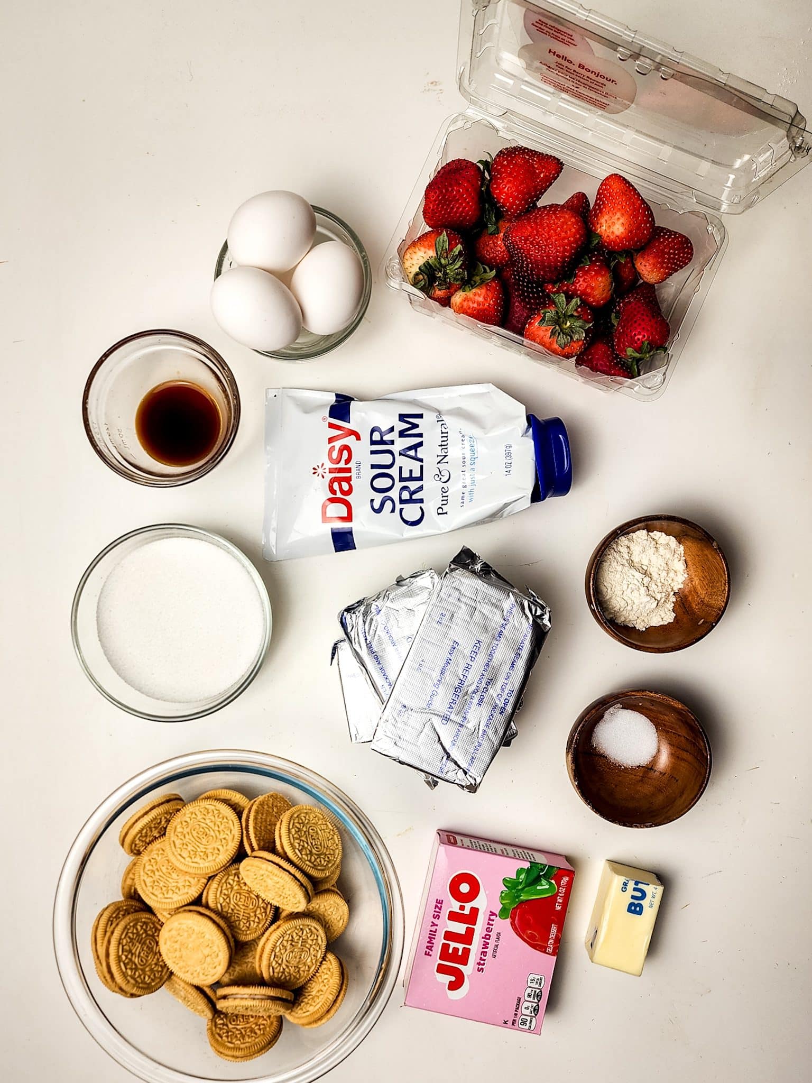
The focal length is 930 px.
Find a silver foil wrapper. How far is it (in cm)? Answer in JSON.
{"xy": [463, 675], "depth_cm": 51.9}
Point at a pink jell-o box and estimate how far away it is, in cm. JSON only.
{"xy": [488, 933], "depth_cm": 57.7}
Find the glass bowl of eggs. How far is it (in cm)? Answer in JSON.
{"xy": [289, 278], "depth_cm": 54.2}
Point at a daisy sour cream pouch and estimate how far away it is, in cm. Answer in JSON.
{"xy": [399, 466], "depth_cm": 56.6}
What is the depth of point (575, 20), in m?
0.54
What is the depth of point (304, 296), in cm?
52.9
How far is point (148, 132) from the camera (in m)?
0.59
